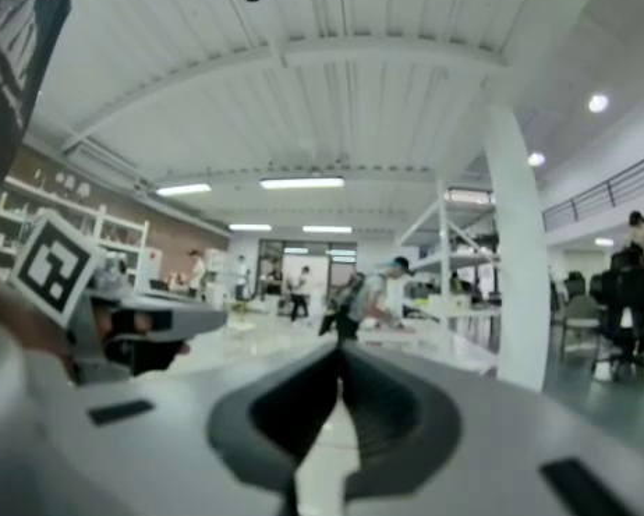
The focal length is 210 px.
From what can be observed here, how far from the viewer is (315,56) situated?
106.8 cm

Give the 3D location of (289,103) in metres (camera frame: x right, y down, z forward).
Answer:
(-0.364, -1.561, 1.812)

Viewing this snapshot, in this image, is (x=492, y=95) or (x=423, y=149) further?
(x=423, y=149)

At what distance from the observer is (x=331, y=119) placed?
1987mm

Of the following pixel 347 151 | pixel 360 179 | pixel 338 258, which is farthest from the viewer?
pixel 338 258

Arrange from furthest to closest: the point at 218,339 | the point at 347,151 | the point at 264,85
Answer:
the point at 218,339 → the point at 347,151 → the point at 264,85

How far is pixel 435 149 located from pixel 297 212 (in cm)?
333.1

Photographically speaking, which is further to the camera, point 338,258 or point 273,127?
point 338,258

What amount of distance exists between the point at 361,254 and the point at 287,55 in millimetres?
4123

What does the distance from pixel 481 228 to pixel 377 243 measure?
393.5 cm

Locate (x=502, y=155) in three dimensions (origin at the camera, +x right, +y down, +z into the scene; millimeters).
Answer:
(1320, -739, 1105)

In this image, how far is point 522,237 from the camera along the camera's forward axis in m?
1.016

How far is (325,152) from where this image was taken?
2.624 meters

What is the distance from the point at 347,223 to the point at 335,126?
2.703m

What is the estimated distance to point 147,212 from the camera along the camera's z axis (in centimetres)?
405.1

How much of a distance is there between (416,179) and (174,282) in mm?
5728

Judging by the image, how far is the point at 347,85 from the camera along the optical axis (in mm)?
1520

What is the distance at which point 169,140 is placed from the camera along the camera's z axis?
7.856 ft

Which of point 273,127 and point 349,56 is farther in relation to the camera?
point 273,127

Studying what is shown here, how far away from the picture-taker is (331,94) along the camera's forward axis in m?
1.643

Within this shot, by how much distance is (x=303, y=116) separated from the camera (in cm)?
198.2

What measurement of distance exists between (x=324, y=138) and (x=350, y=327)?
2.181 m

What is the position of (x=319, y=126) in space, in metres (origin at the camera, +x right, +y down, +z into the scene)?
(-0.046, -1.499, 2.121)
